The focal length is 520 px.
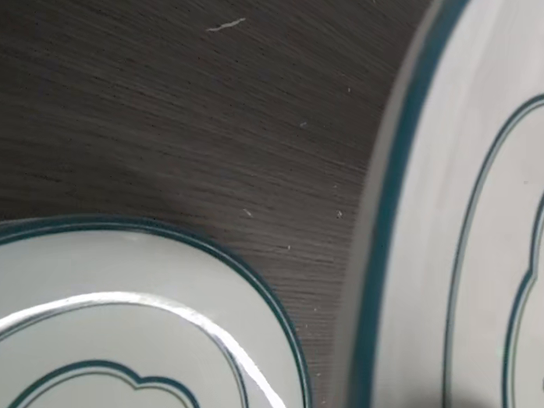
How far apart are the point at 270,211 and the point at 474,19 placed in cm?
21.1

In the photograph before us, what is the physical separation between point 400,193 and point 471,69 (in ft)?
0.096

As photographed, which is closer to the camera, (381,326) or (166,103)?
(381,326)

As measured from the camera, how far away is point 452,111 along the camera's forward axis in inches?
2.87

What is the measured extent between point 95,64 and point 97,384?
0.113m

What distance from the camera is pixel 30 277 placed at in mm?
178

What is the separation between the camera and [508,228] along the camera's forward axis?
0.095m

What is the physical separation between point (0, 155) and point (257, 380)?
118 millimetres

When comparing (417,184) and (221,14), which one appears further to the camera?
(221,14)

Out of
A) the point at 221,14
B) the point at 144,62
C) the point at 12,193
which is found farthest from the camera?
the point at 221,14

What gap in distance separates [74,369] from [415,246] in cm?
15.2

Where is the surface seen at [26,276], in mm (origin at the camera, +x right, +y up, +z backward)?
(-65, -19, -178)

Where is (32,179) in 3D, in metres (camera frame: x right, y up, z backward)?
(-0.080, 0.009, -0.222)

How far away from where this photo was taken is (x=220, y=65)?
0.872 ft

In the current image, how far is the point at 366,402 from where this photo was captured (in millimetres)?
57

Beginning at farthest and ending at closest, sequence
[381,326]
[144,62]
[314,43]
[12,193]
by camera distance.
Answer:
[314,43]
[144,62]
[12,193]
[381,326]

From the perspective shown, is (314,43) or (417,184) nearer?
(417,184)

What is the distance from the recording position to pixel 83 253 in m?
0.186

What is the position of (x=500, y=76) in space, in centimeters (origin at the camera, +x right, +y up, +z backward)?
(4.1, 2.2, -8.8)

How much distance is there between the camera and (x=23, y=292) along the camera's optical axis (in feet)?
0.583

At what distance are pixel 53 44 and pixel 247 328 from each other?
0.401 feet

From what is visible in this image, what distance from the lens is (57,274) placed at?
7.18 inches

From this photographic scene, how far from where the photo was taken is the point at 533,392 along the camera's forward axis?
101mm
